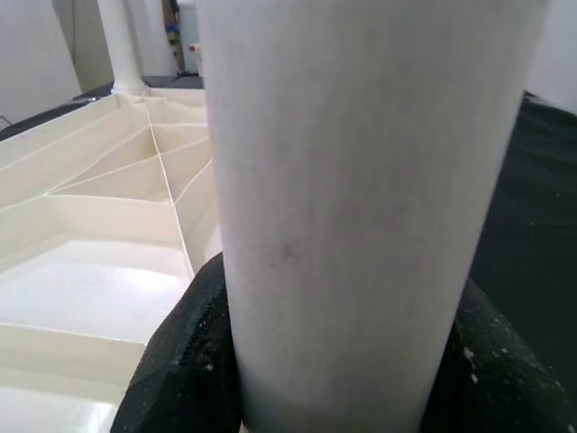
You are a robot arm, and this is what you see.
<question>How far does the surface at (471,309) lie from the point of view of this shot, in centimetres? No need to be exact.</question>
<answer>approximately 6 centimetres</answer>
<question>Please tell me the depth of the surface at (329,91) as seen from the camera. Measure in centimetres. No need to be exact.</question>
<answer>approximately 5 centimetres</answer>
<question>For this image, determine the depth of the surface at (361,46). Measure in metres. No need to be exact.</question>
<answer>approximately 0.05 metres</answer>
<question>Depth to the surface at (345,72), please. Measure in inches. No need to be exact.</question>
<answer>approximately 2 inches</answer>
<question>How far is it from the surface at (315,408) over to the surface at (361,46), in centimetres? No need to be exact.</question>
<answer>approximately 6 centimetres</answer>
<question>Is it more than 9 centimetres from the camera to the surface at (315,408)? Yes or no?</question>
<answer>no</answer>
